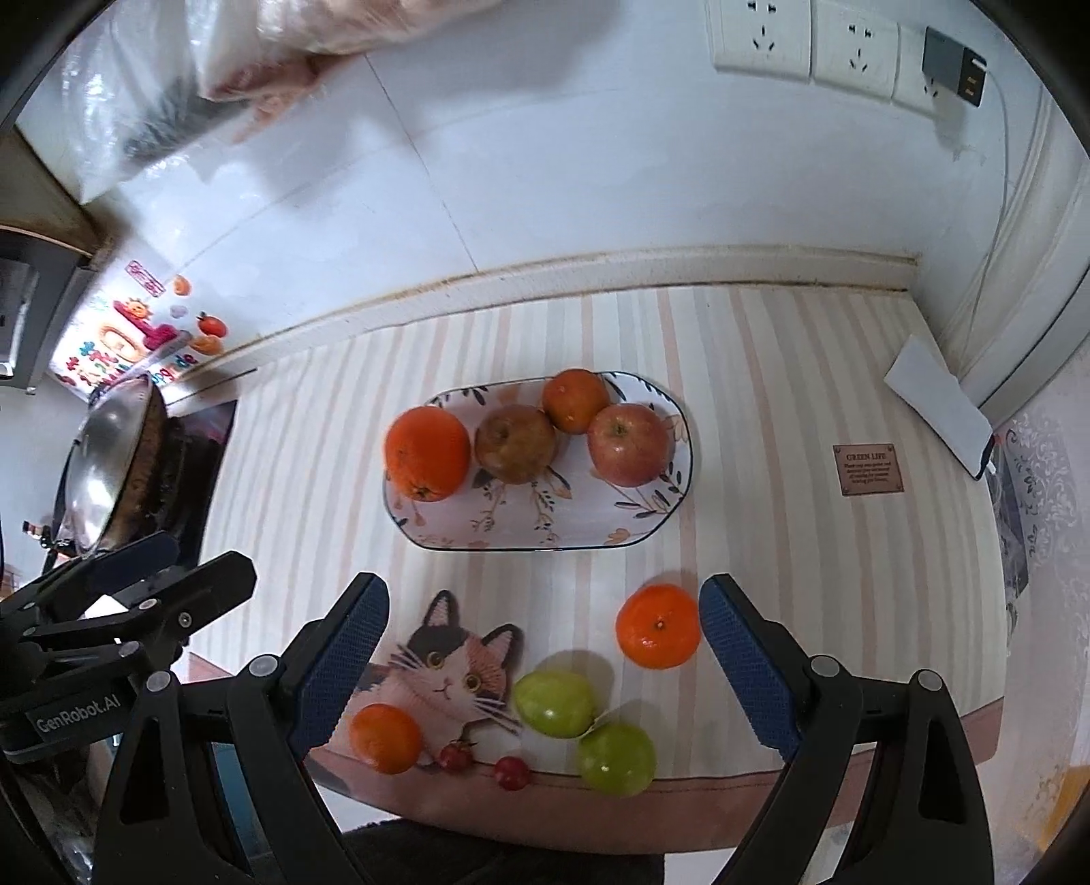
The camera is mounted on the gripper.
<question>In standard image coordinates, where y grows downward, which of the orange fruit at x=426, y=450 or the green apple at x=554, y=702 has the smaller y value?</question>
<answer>The orange fruit.</answer>
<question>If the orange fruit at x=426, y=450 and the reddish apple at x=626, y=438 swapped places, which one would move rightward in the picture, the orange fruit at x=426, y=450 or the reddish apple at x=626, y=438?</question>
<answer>The orange fruit.</answer>
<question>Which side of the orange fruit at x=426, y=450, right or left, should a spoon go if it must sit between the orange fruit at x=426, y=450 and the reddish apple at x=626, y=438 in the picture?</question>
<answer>Right.</answer>
